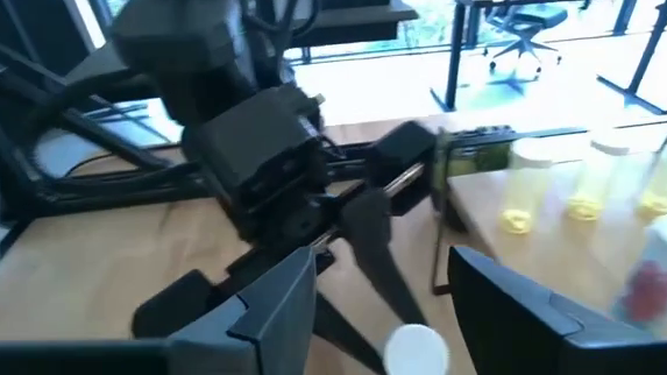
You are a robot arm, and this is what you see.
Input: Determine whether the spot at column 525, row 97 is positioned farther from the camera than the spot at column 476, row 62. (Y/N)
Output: N
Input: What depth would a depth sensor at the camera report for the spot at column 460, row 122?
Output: 0.68 m
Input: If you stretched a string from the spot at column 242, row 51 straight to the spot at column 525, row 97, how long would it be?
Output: 2.98 m
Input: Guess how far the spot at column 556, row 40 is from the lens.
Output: 3.40 m
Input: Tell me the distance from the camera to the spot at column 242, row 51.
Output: 0.20 m
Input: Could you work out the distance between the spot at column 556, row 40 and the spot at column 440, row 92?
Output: 1.46 m
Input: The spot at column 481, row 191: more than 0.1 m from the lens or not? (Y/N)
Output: Y
